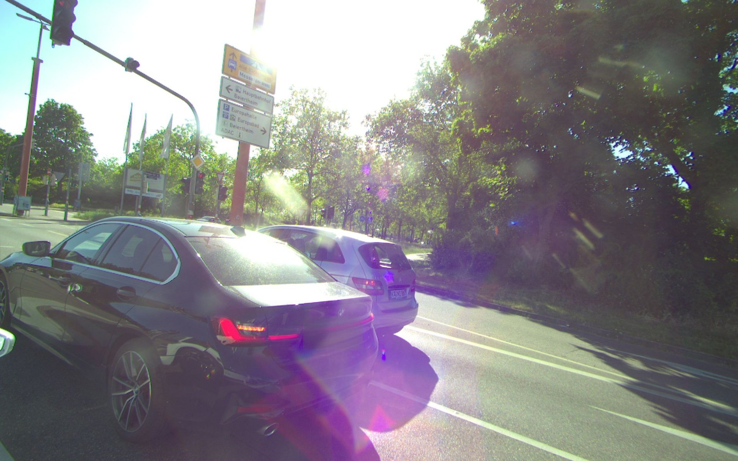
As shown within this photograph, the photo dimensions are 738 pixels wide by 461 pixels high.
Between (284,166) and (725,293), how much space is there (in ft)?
112

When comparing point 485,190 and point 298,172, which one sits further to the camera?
point 298,172

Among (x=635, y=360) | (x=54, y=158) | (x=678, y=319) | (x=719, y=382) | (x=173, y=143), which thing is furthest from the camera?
(x=54, y=158)

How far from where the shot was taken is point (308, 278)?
10.7ft

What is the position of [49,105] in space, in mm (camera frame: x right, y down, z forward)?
(-45752, -18531, 54079)

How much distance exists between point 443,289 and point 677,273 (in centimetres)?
671

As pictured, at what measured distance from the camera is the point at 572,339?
27.5 feet

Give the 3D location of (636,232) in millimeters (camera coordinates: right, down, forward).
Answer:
(9816, -299, 14018)

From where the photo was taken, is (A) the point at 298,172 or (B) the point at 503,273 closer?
(B) the point at 503,273

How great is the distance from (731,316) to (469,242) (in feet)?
28.3

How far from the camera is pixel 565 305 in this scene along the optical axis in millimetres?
11852

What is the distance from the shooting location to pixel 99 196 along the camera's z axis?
59.8 m

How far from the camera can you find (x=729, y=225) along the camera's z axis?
49.2ft

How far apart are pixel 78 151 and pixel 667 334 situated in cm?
6858

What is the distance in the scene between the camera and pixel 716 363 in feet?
25.8

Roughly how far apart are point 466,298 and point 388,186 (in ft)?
60.1

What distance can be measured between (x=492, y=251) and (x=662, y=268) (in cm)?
549

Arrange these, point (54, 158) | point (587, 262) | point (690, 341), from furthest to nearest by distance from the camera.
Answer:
point (54, 158) > point (587, 262) > point (690, 341)

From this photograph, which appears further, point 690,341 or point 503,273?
point 503,273

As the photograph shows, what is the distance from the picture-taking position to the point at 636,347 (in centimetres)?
844

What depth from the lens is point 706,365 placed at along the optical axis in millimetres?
7527

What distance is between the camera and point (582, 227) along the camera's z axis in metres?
18.0

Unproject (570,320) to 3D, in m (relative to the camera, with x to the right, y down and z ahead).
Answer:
(5.30, 2.04, 10.05)
